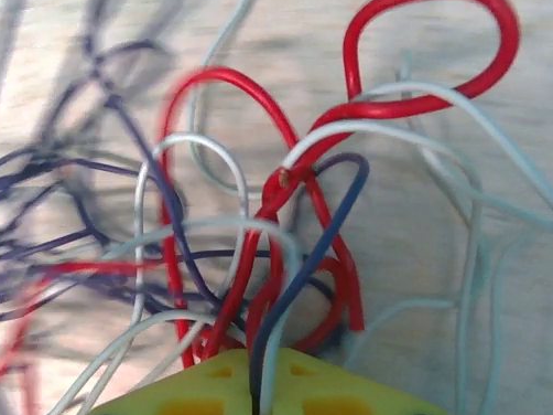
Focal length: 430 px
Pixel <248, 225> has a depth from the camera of 4 inches.
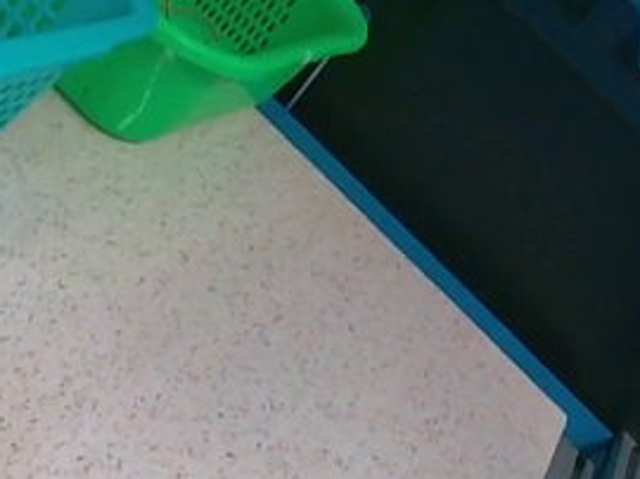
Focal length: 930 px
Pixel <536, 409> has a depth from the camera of 26 inches.
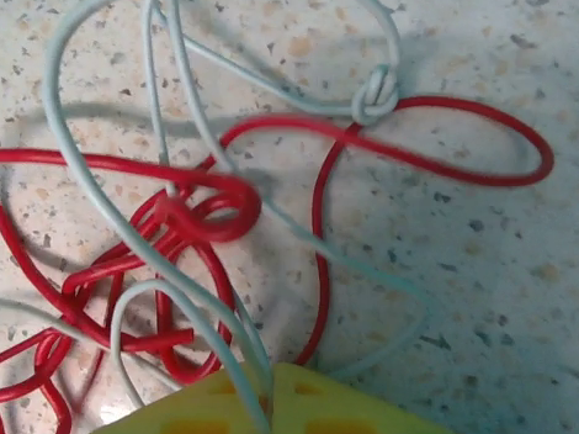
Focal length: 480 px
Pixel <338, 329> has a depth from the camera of 4 inches.
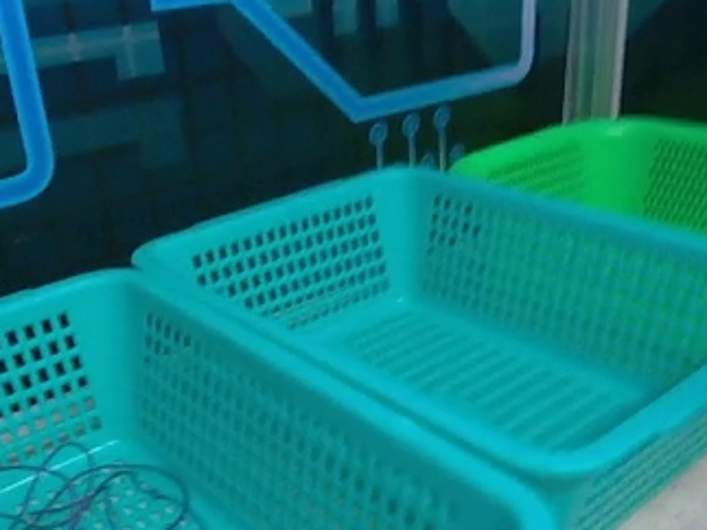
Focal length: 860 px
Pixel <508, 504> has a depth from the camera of 12 inches.
